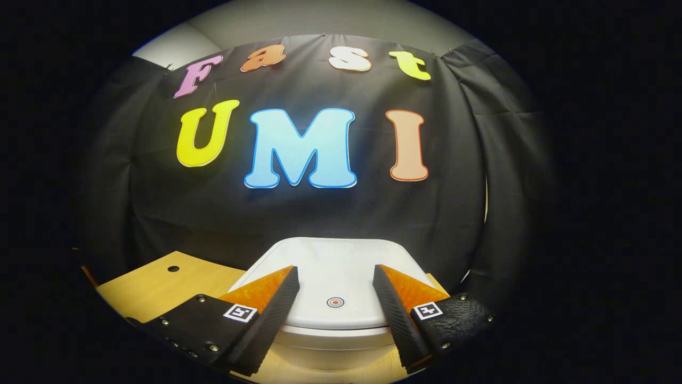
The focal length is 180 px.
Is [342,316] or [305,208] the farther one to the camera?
[305,208]

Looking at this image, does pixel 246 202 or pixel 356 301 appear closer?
pixel 356 301

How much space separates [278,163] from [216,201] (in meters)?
0.260

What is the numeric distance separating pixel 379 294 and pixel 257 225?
0.464 metres

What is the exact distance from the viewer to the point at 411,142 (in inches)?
20.38

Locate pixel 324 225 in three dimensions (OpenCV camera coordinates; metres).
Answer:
(-0.044, 0.101, 0.502)

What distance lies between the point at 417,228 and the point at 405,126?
0.404 metres

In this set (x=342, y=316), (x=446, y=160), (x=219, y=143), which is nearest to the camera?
(x=342, y=316)

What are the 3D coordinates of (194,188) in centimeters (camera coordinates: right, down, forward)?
(-50.5, -3.2, 42.8)

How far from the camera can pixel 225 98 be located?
0.422 metres

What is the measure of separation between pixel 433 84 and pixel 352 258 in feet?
2.743

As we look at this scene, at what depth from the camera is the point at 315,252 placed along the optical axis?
21.3cm

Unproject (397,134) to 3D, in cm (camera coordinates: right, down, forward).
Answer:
(19.5, -23.3, 51.1)

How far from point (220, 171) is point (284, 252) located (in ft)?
1.416

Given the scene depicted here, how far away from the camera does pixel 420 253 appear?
54.3 centimetres

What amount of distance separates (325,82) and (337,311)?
0.671 m

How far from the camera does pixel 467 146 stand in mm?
521

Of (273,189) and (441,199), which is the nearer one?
(273,189)

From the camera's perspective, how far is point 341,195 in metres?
0.500

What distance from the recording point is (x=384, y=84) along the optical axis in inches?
19.57

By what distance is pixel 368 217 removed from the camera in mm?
516

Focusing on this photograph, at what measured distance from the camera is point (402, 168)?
519mm

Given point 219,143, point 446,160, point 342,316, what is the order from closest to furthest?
point 342,316 < point 219,143 < point 446,160
